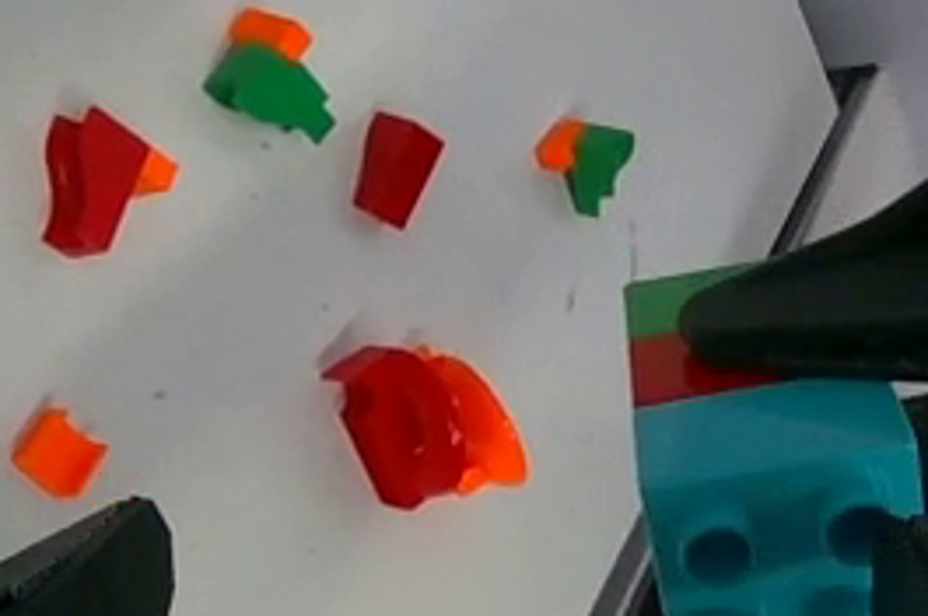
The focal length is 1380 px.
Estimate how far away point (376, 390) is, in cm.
41.1
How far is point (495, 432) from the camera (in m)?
0.425
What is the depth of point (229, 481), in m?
0.383
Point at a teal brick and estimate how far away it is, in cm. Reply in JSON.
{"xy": [765, 533], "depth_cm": 15.5}
